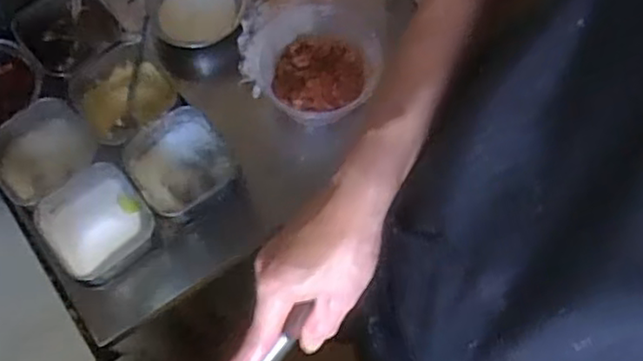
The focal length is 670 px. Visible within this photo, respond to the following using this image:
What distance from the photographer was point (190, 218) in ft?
2.474

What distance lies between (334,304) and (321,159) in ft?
1.169

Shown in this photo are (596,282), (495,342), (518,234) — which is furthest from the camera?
(495,342)

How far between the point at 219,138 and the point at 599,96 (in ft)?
1.691

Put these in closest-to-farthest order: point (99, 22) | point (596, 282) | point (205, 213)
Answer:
point (596, 282), point (205, 213), point (99, 22)

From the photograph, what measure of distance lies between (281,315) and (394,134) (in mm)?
152

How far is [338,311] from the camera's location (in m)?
0.472

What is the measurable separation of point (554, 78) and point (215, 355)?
59.9cm

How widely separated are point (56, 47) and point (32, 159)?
0.146m

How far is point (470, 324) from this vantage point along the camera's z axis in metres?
0.422

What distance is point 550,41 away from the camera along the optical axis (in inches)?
12.10

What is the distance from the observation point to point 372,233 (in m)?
0.458

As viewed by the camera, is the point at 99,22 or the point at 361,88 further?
the point at 99,22

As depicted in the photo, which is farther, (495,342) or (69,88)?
(69,88)

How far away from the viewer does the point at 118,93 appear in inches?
32.38

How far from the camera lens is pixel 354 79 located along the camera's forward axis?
0.784 metres

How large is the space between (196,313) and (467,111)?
19.66 inches

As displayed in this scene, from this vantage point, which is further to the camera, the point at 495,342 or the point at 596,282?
the point at 495,342

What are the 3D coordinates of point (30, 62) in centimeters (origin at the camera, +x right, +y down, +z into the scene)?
(-35.2, -14.3, 81.2)

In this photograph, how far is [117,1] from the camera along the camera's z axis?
95.0cm

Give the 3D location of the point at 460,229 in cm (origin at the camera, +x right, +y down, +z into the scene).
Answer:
(8.4, 3.0, 40.8)

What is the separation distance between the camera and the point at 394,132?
454mm

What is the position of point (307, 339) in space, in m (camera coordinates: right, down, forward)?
(-0.011, 0.119, 0.499)
